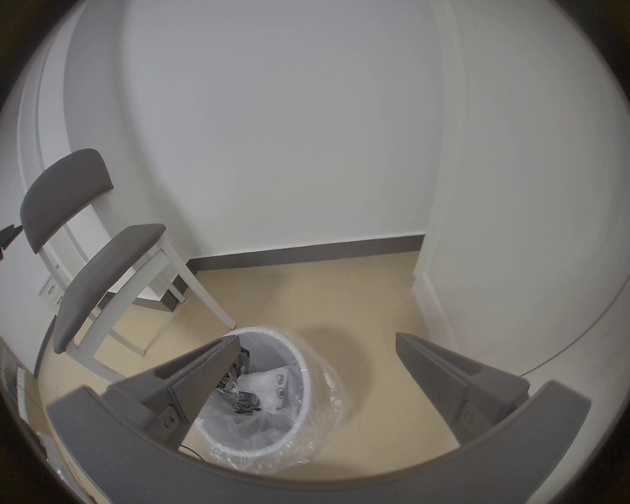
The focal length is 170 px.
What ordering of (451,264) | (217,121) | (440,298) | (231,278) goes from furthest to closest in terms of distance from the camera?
(231,278) > (217,121) > (440,298) > (451,264)

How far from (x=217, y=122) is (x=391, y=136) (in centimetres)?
56.3

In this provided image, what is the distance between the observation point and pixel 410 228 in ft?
2.15

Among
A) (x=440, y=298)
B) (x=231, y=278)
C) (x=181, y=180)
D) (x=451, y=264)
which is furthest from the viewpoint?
(x=231, y=278)

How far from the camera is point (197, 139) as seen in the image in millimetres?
448

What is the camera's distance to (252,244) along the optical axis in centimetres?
74.2

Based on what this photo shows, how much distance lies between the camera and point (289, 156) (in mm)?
501

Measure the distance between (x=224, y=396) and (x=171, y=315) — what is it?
64.9cm

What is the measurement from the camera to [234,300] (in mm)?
675

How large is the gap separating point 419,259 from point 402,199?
0.790ft

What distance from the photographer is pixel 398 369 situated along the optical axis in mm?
390

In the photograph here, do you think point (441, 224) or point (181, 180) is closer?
point (441, 224)

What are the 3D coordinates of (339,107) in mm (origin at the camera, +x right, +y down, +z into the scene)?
(70, -422, 399)

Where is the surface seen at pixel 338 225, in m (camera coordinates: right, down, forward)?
(0.091, -0.109, 0.665)

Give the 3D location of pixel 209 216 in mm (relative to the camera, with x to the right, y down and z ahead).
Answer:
(-457, -158, 650)

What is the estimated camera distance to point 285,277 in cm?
74.0

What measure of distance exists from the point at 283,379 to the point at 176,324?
2.074ft

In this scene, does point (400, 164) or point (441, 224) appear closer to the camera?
point (441, 224)

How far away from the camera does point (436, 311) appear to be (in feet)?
1.22

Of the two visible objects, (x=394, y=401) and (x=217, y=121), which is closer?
(x=394, y=401)

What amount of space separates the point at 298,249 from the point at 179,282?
644 mm

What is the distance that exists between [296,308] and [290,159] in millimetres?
521

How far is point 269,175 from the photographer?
0.54m
